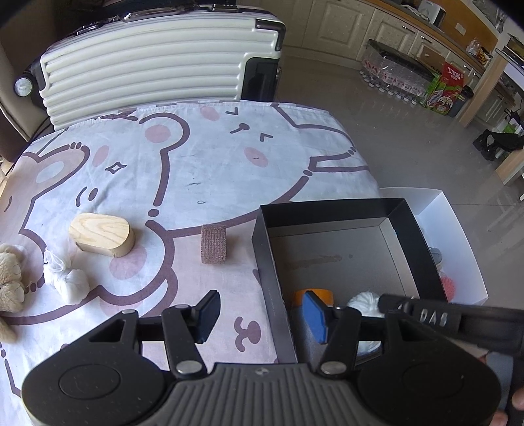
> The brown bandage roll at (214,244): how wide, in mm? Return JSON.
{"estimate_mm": 25}
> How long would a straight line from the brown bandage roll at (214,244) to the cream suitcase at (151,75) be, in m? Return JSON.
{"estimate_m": 0.339}
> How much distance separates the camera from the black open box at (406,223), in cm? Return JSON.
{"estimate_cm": 26.8}
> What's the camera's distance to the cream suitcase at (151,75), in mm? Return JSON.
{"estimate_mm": 332}
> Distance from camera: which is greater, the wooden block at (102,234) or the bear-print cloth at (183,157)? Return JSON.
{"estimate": "bear-print cloth"}
